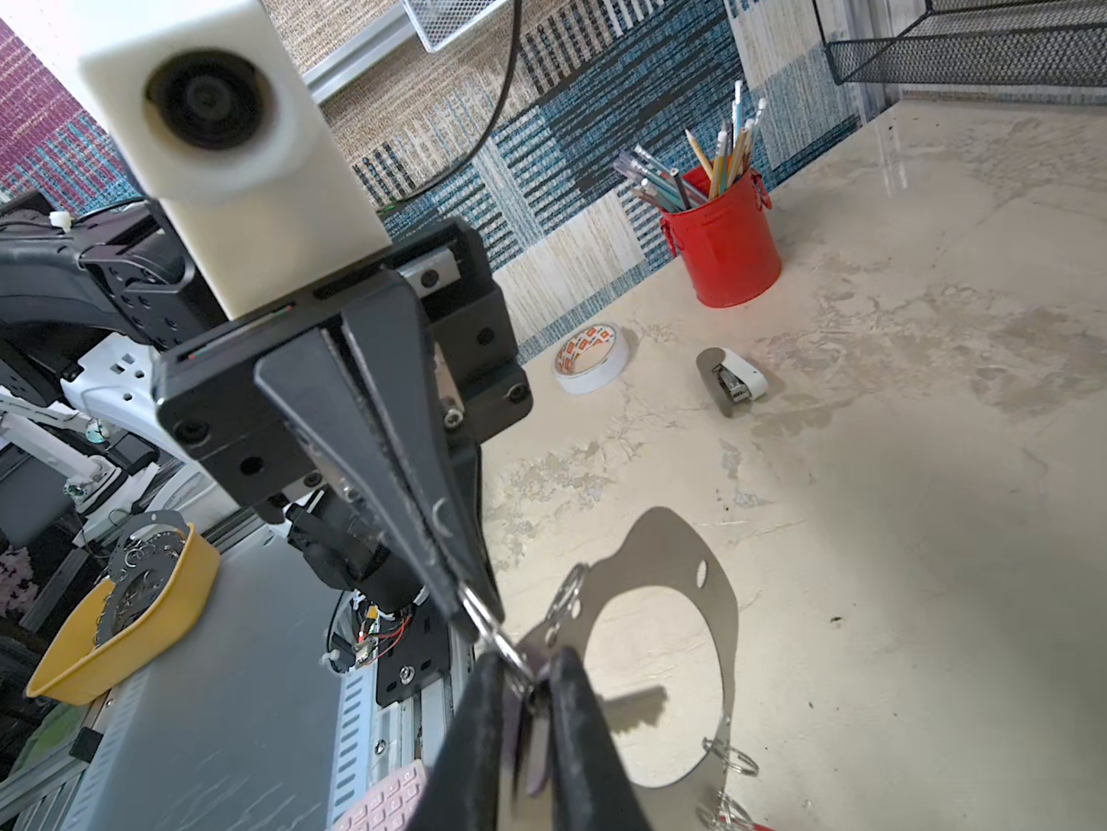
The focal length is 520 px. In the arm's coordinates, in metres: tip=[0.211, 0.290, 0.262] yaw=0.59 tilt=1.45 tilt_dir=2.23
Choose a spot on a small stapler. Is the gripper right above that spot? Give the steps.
Small stapler: at (733, 383)
Going straight down, the gripper lands: below the picture
Error right in the picture ≈ 0.067 m
Error up in the picture ≈ 0.315 m
Picture right, in the arm's axes = (cos(yaw), sin(yaw)) = (cos(0.59), sin(0.59)) = (0.831, 0.556)
Picture up, in the arm's axes = (-sin(yaw), cos(yaw)) = (-0.556, 0.831)
Move = error right * picture right + error up * picture up = 0.067 * (0.831, 0.556) + 0.315 * (-0.556, 0.831) = (-0.119, 0.299) m
Goal = tip + move = (0.211, 0.290) + (-0.119, 0.299) = (0.092, 0.589) m
Length of the move = sqrt((-0.119)^2 + 0.299^2) = 0.322 m
Lined up (within 0.02 m)? 0.322 >= 0.02, so no
